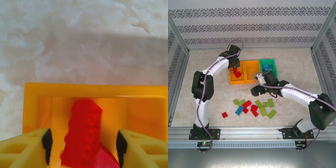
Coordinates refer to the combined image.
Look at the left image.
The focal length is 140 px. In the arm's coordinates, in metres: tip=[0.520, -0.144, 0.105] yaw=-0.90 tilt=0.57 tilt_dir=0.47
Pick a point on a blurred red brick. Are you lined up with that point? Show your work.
Blurred red brick: pixel (83, 133)
Where the gripper would land: (79, 125)
Offset right in the picture ≈ 0.004 m
Offset up in the picture ≈ -0.007 m
Picture right, in the arm's axes = (cos(yaw), sin(yaw)) = (cos(-0.90), sin(-0.90)) = (0.622, -0.783)
Picture up, in the arm's axes = (-sin(yaw), cos(yaw)) = (0.783, 0.622)
Move = offset right × picture right + offset up × picture up = 0.004 × (0.622, -0.783) + (-0.007) × (0.783, 0.622) = (-0.003, -0.007) m
Target = tip + move = (0.520, -0.144) + (-0.003, -0.007) = (0.517, -0.151) m
Length of the move = √((-0.003)² + (-0.007)²) = 0.008 m
Lined up (within 0.02 m)? 0.008 < 0.02, so yes
